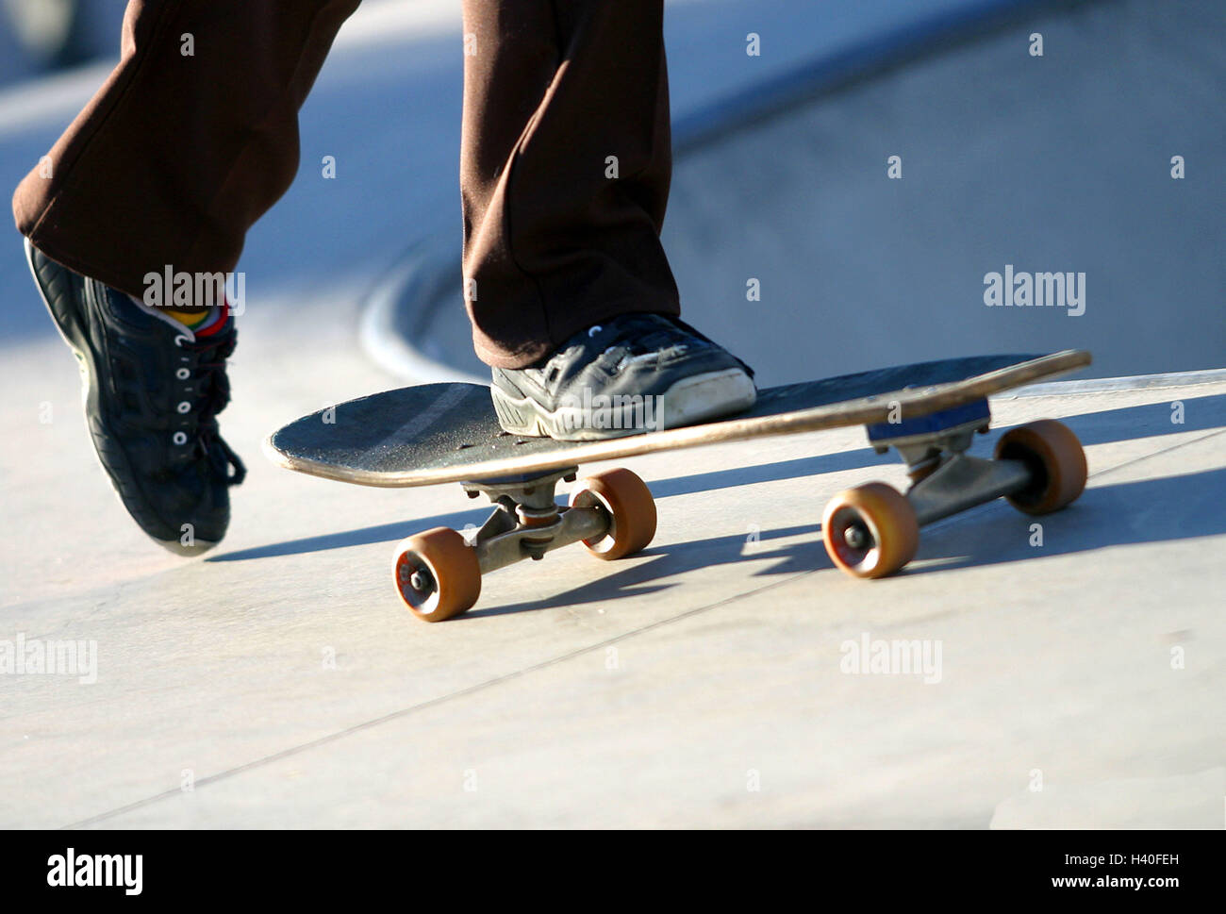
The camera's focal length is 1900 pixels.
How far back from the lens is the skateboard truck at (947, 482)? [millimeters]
It's 1494 millimeters away.
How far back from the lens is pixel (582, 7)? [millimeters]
It's 1547 millimeters away.
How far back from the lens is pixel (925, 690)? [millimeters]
It's 1270 millimeters away.
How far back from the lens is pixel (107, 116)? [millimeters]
It's 1774 millimeters away.
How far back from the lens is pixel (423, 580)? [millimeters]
It's 1600 millimeters away.
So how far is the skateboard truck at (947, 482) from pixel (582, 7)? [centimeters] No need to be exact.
roughly 49 centimeters
